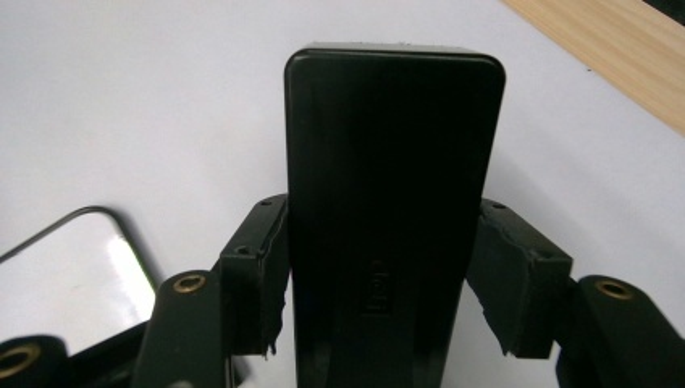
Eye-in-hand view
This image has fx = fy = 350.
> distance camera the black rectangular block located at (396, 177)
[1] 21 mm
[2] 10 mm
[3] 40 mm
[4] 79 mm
[4]
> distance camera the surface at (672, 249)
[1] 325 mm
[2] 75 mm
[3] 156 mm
[3]
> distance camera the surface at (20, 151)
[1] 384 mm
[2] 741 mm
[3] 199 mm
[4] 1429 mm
[3]
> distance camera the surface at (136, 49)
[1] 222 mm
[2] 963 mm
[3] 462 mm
[1]
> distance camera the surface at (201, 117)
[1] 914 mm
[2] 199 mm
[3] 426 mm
[2]
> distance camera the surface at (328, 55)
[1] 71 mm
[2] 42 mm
[1]
